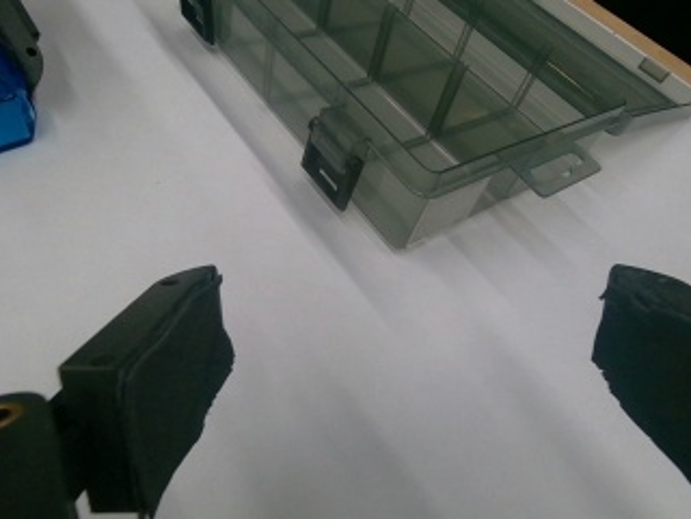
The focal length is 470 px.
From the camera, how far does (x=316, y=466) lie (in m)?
0.128

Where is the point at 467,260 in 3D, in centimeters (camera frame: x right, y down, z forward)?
(4.9, 0.0, 18.5)

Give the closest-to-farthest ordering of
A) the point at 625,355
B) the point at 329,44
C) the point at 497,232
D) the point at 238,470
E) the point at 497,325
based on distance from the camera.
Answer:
the point at 625,355, the point at 238,470, the point at 497,325, the point at 497,232, the point at 329,44

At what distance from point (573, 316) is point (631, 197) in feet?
0.320

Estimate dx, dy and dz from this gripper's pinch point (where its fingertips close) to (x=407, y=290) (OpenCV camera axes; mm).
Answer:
(8, 5, 58)

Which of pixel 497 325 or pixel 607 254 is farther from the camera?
pixel 607 254

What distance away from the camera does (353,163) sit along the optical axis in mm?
164

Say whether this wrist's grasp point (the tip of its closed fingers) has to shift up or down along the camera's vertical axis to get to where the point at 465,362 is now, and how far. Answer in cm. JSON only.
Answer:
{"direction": "down", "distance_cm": 2.8}

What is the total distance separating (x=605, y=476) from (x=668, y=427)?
83 mm

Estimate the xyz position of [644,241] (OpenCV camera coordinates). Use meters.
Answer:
(0.142, -0.009, 0.215)

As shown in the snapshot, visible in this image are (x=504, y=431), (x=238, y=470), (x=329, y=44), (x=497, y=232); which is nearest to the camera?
(x=238, y=470)

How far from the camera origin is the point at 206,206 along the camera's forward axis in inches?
6.91

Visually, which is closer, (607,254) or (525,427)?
(525,427)

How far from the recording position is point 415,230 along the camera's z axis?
16.8 cm

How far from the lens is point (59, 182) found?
169 mm

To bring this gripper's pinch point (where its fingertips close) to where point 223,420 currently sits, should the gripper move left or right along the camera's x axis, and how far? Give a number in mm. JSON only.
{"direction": "left", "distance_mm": 48}

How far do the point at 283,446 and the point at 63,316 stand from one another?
0.244 feet

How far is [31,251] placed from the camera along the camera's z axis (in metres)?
0.150

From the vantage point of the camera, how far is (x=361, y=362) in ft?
0.491

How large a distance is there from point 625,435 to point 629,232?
10.6 cm

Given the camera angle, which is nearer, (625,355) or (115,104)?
(625,355)

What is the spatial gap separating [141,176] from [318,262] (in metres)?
0.074

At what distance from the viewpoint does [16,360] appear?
0.427ft

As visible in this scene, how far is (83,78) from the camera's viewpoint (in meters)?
0.204

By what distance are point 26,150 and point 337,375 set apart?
139 millimetres

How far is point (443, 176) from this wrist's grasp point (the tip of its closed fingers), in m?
0.053

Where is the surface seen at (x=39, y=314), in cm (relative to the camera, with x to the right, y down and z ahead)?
(-8.8, 1.6, 13.9)
